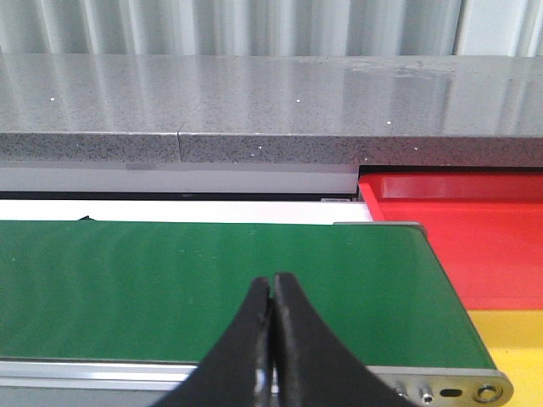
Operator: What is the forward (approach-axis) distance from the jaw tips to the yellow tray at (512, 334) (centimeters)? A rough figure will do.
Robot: 17
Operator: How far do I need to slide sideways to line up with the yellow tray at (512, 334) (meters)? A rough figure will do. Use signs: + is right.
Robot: 0.18
